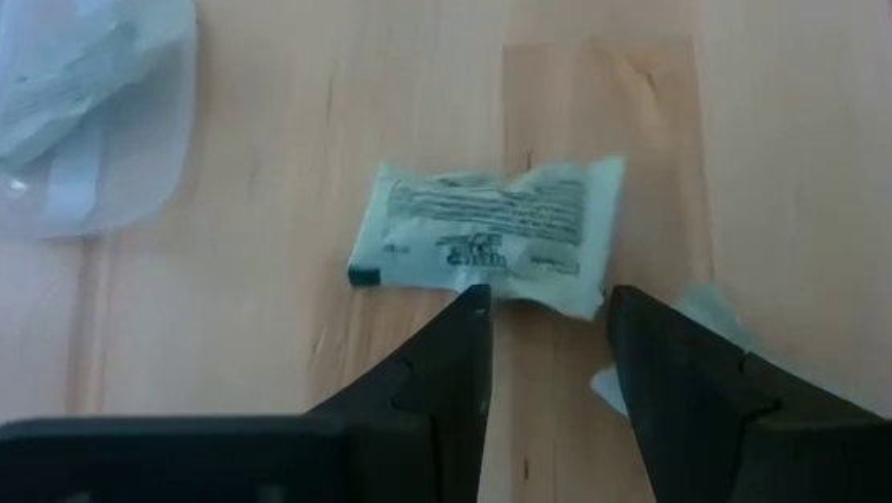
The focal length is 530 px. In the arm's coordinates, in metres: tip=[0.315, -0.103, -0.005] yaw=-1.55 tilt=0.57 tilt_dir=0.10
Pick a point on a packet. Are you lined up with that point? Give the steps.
Packet: pixel (461, 230)
Spot straight below the gripper: (555, 308)
Gap right in the image ≈ -0.019 m
Gap up in the image ≈ 0.014 m
Image right, in the arm's axes = (cos(yaw), sin(yaw)) = (cos(-1.55), sin(-1.55)) = (0.021, -1.000)
Image up, in the arm's axes = (-sin(yaw), cos(yaw)) = (1.000, 0.021)
Move = gap right × image right + gap up × image up = -0.019 × (0.021, -1.000) + 0.014 × (1.000, 0.021) = (0.014, 0.019) m
Target = tip + move = (0.315, -0.103) + (0.014, 0.019) = (0.329, -0.084) m
Length of the move = √(0.014² + 0.019²) = 0.024 m
Lined up (within 0.02 m)? 0.024 ≥ 0.02, so no
